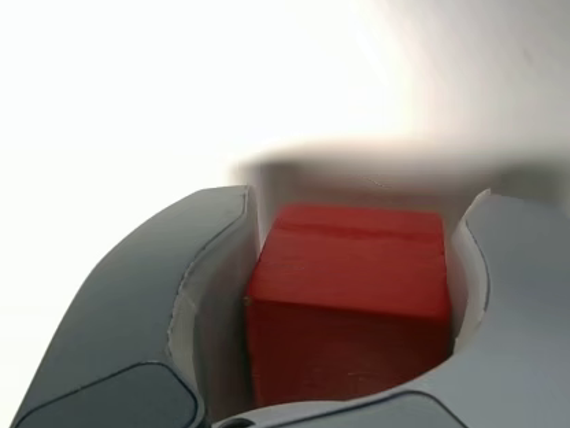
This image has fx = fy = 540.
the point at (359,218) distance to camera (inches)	5.2
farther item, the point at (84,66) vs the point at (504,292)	point at (84,66)
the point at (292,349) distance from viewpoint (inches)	4.4
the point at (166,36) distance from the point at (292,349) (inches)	3.4
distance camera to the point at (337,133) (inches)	5.7
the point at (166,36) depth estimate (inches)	5.5
